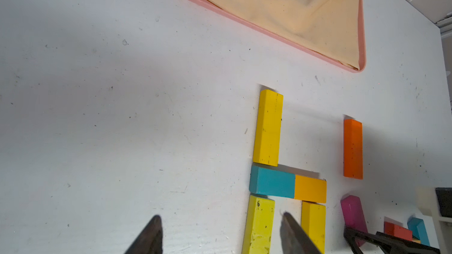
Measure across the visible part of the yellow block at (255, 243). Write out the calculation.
Real span: about 3.1 cm
Edge pixels: (243, 242), (269, 246)
Apparent span = sqrt((269 - 243)^2 + (246 - 242)^2) = 26 px
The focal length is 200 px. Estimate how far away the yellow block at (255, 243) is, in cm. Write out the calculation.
Depth = focal length * real span / apparent span = 200 * 3.1 / 26 = 23.8 cm
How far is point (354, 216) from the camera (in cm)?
31.0
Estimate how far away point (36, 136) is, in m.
0.17
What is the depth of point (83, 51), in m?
0.19
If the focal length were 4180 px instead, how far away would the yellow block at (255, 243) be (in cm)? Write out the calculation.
Depth = focal length * real span / apparent span = 4180 * 3.1 / 26 = 498.4 cm
